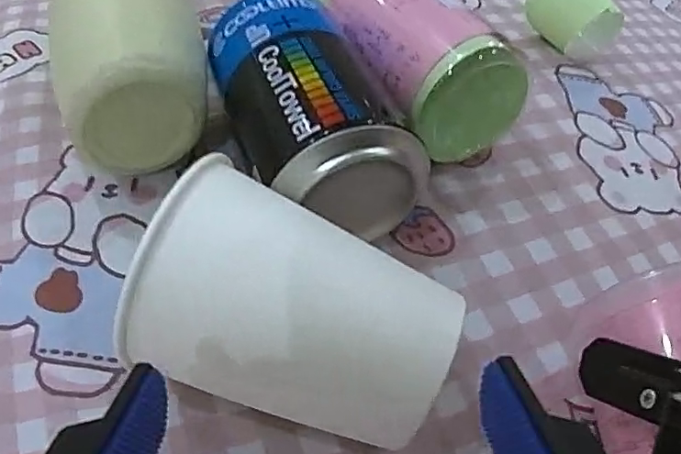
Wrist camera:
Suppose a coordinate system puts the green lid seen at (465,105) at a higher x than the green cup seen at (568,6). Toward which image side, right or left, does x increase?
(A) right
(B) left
B

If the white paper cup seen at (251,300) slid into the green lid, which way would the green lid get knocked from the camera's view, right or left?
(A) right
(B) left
A

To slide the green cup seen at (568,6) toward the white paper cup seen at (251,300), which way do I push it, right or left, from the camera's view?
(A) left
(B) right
A

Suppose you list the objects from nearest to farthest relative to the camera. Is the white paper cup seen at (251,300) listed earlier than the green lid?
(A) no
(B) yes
B

